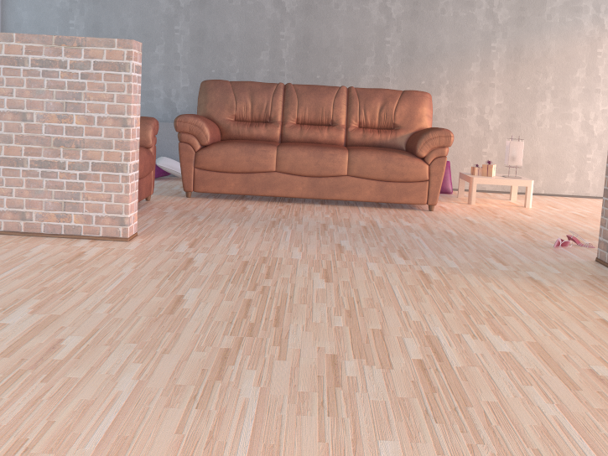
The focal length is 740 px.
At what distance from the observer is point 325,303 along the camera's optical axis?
2929 millimetres

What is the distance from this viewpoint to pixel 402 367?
7.39 ft

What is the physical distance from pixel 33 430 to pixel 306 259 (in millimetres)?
2162

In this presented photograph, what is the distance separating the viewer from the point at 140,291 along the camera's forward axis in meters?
2.96

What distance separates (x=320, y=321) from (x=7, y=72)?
227cm

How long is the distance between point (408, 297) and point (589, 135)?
5.13 metres

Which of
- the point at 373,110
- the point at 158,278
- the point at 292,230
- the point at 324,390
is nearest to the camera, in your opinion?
the point at 324,390

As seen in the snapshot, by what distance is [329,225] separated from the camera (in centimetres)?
486

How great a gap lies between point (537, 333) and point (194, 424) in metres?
1.43

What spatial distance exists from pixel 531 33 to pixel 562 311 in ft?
16.4

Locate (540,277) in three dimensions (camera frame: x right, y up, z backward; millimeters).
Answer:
(1149, -242, -3624)

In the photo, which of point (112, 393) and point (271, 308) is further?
point (271, 308)

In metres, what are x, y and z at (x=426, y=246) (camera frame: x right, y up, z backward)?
(0.71, -0.10, -4.32)

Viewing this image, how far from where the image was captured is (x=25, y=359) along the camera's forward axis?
2150 mm

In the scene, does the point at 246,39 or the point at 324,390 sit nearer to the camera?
the point at 324,390

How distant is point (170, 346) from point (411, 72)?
5.60m

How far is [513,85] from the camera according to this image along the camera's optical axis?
7379 mm

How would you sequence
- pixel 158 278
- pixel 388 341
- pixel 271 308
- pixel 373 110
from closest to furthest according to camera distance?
1. pixel 388 341
2. pixel 271 308
3. pixel 158 278
4. pixel 373 110

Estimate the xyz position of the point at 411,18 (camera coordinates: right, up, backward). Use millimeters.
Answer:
(1063, 2071, -7285)

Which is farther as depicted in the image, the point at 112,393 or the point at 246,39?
the point at 246,39

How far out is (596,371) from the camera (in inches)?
91.0

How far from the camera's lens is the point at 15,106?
12.7 feet

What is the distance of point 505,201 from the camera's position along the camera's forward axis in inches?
269
